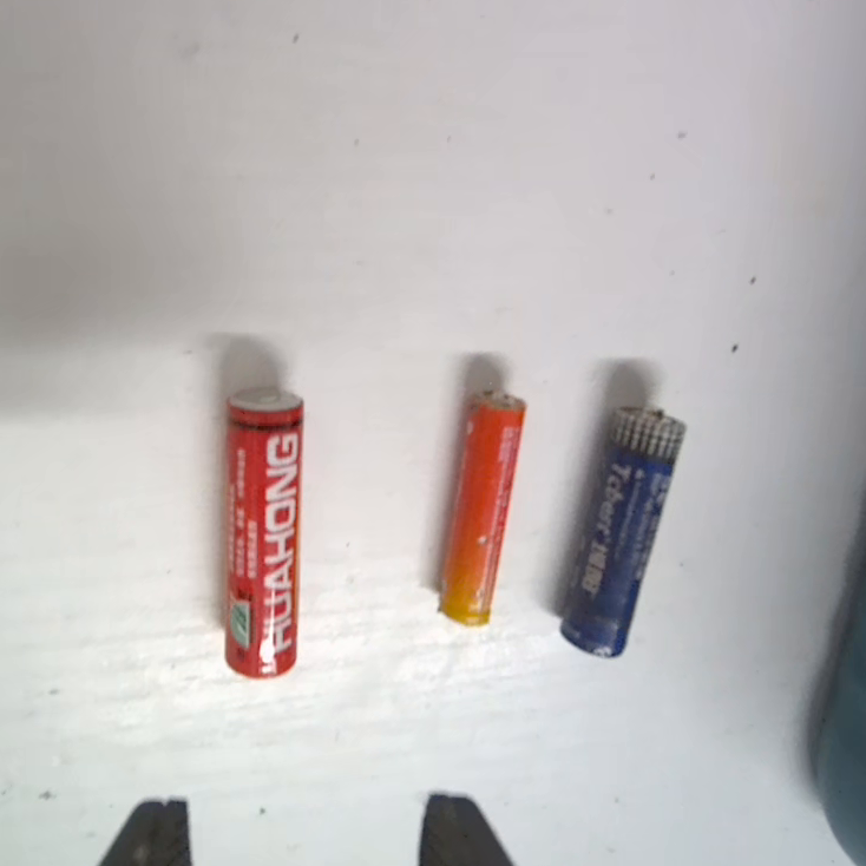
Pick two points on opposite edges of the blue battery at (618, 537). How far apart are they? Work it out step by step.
Physical span ≈ 4.8 cm
Edges: (590, 653), (651, 407)
Apparent span = sqrt((651 - 590)^2 + (653 - 407)^2) = 253 px
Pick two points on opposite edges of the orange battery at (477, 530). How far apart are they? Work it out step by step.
Physical span ≈ 4.3 cm
Edges: (463, 624), (499, 390)
Apparent span = sqrt((499 - 463)^2 + (624 - 390)^2) = 237 px
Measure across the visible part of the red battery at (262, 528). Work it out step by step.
Physical span ≈ 5.1 cm
Edges: (259, 678), (266, 390)
Apparent span = sqrt((266 - 259)^2 + (678 - 390)^2) = 288 px
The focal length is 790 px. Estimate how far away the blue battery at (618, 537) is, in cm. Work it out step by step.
Depth = focal length * physical span / apparent span = 790 * 4.8 / 253 = 15.0 cm
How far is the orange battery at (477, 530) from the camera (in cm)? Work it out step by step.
Depth = focal length * physical span / apparent span = 790 * 4.3 / 237 = 14.3 cm
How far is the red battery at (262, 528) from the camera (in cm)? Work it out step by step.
Depth = focal length * physical span / apparent span = 790 * 5.1 / 288 = 14.0 cm
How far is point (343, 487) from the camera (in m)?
0.151
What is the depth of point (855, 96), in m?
0.159
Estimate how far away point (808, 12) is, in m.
0.152
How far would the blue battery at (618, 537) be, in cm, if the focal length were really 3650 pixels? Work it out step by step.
Depth = focal length * physical span / apparent span = 3650 * 4.8 / 253 = 69.2 cm
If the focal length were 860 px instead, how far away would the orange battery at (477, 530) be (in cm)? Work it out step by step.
Depth = focal length * physical span / apparent span = 860 * 4.3 / 237 = 15.6 cm
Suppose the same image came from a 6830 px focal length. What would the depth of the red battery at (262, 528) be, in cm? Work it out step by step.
Depth = focal length * physical span / apparent span = 6830 * 5.1 / 288 = 120.9 cm
